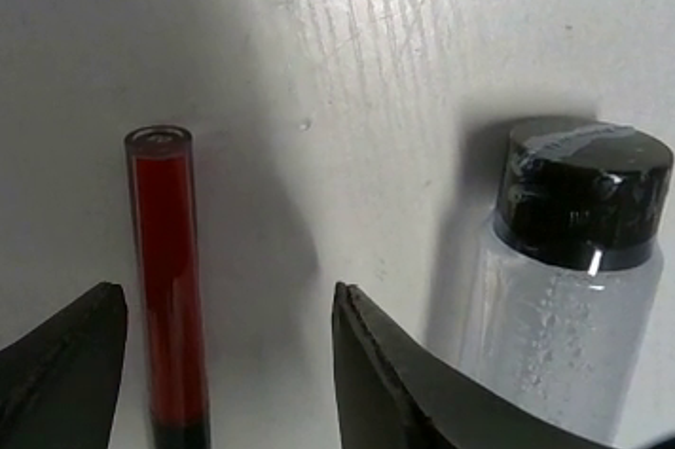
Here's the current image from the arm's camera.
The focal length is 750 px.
**Question:** Would rotating the camera to the right push the black cap at pixel (584, 182) further from the centre of view?
**Answer:** no

**Question:** To push the black cap at pixel (584, 182) off the farther of the photo's left and right edges, which side of it do I poke, right or left?
**Answer:** right

